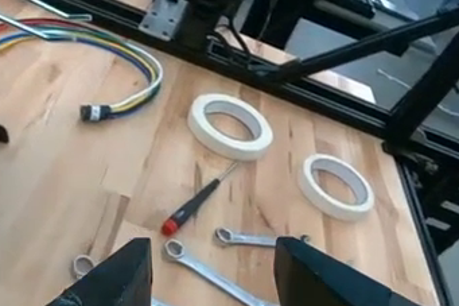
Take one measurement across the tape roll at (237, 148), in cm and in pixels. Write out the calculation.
Physical size ≈ 10.9 cm
Edges: (192, 108), (268, 146)
Size in the image = √((268 − 192)² + (146 − 108)²) = 85 px
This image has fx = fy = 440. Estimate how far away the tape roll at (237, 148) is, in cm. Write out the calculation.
Distance from the camera = focal length × physical size / size in the image = 440 × 10.9 / 85 = 56.4 cm
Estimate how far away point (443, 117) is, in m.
3.057
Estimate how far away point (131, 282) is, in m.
0.080
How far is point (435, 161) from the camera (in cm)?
71.0
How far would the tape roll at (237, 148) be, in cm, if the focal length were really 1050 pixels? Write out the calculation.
Distance from the camera = focal length × physical size / size in the image = 1050 × 10.9 / 85 = 134.6 cm
